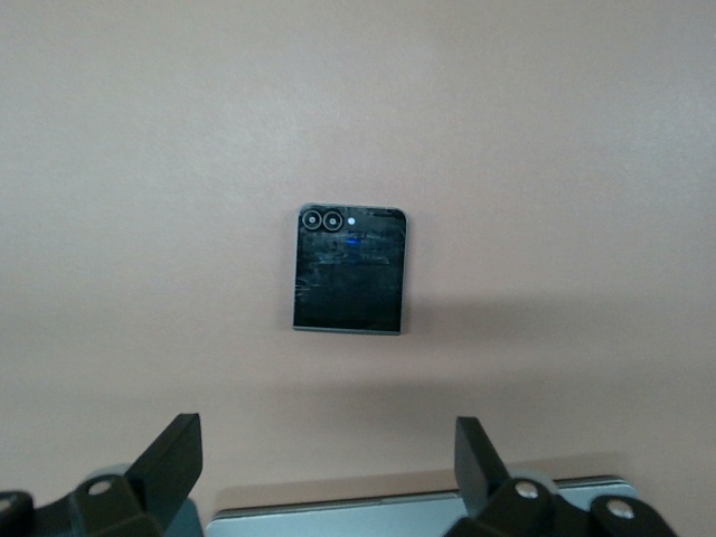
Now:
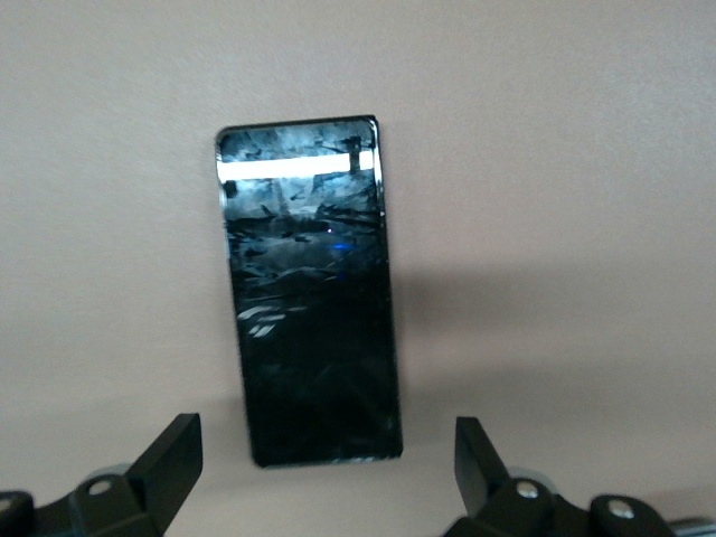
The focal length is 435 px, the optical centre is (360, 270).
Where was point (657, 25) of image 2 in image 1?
[588, 118]
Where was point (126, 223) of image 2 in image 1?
[216, 233]
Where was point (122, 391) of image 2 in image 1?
[202, 348]
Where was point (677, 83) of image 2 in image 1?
[602, 158]
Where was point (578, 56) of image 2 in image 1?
[532, 136]
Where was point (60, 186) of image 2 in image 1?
[175, 206]
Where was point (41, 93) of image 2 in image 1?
[169, 145]
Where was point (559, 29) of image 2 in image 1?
[520, 118]
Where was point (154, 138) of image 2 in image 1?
[239, 178]
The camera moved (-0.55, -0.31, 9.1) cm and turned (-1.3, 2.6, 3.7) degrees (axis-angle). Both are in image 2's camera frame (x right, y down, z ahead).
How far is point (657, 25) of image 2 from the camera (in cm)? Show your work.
Same point in image 1: (588, 118)
Lens distortion: small
Corrected for the turn = (588, 118) rotated by (1.3, -2.6, -3.7) degrees = (555, 97)
Parallax in x = 555 - 657 = -102 px
Pixels from centre = 555 - 360 = 195 px
Depth = (focal length × move right - pixels from centre × move ahead) / parallax = (435 × (-0.55) - 195 × 9.1) / (-102) = (-239.25 - 1774.5) / (-102) = -2013.75 / (-102) = 19.7 cm
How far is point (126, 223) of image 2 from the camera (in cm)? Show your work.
Same point in image 1: (216, 233)
Lens distortion: small
Corrected for the turn = (216, 233) rotated by (1.3, -2.6, -3.7) degrees = (191, 233)
Parallax in x = 191 - 126 = 65 px
Pixels from centre = 191 - 360 = -169 px
Depth = (focal length × move right - pixels from centre × move ahead) / parallax = (435 × (-0.55) - (-169) × 9.1) / 65 = (-239.25 - (-1537.9)) / 65 = 1298.65 / 65 = 20.0 cm
